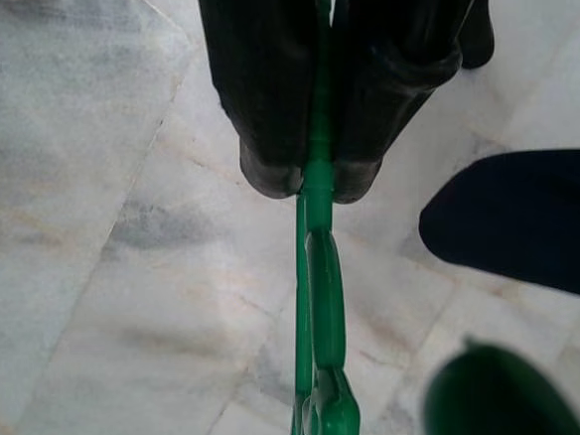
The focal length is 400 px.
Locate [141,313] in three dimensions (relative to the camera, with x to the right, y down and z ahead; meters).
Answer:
(-0.258, 0.167, 0.689)

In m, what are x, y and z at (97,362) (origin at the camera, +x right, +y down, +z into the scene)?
(-0.344, 0.260, 0.704)

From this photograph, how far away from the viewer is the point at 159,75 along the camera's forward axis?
0.612m

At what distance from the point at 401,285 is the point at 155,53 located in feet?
1.822

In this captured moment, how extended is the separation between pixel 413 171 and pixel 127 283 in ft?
1.709

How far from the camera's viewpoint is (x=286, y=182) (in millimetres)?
83

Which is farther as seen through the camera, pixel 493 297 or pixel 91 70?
pixel 493 297

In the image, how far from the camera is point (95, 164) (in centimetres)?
63.5

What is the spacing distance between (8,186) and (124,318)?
0.926 feet

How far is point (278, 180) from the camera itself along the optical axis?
0.083m

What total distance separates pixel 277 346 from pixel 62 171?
1.524ft

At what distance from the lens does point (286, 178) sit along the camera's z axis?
0.081m

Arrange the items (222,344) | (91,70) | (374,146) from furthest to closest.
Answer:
(222,344) > (91,70) > (374,146)

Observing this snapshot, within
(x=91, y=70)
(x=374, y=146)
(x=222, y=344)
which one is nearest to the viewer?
(x=374, y=146)

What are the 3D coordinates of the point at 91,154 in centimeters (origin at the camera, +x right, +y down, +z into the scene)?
(-31.3, -10.0, 63.1)

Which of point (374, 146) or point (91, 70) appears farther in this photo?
point (91, 70)

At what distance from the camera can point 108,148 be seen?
0.631 metres

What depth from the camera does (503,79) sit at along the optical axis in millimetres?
644

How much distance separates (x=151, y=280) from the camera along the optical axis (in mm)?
678

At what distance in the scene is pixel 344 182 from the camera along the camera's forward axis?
84 mm

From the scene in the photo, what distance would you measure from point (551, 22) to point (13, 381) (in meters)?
1.101

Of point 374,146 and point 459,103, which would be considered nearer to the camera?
point 374,146

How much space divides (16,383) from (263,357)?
446 mm
